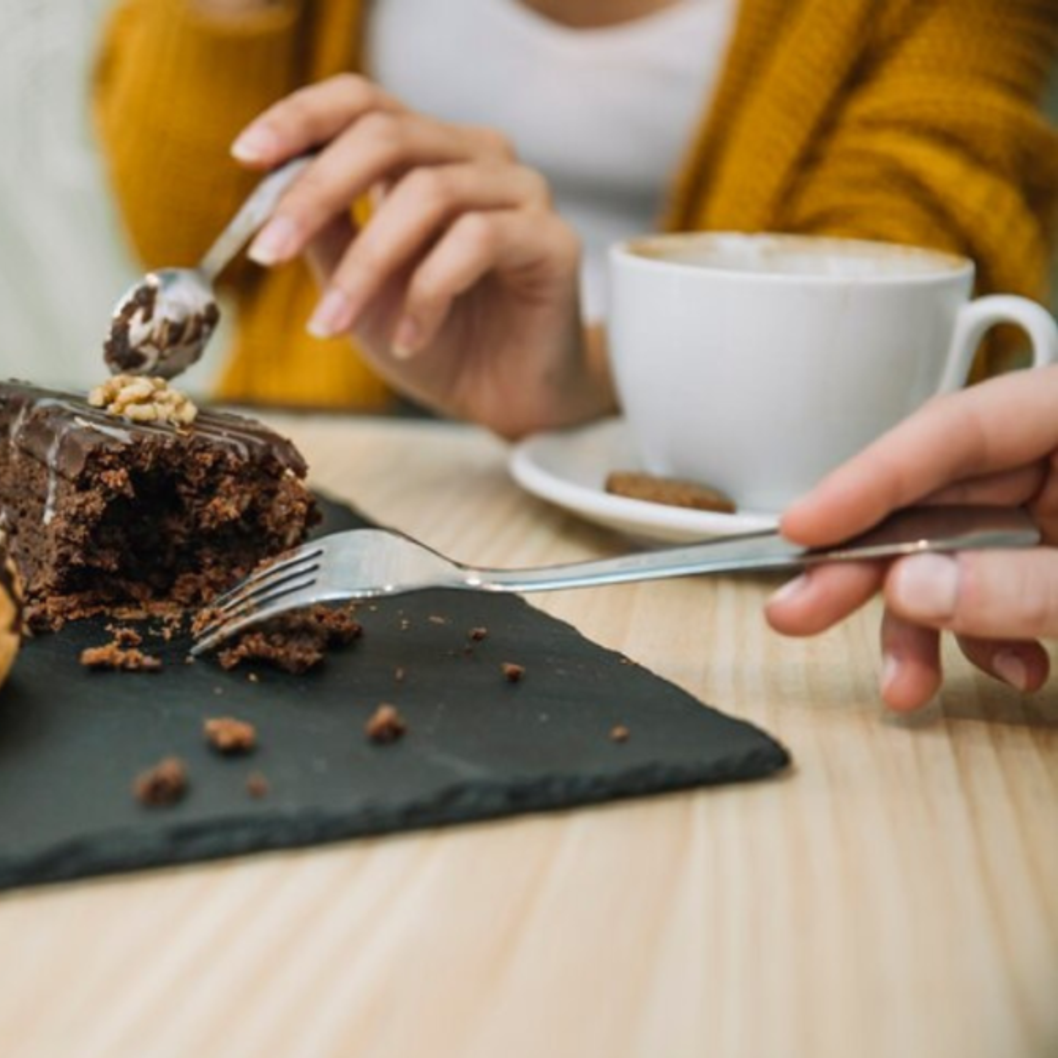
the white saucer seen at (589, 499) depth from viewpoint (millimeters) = 587
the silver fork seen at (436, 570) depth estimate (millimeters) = 499
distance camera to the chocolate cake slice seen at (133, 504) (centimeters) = 54.7
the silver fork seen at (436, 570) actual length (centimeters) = 17.3
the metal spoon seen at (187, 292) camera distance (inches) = 23.8
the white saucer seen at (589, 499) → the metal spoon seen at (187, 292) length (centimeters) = 11.5
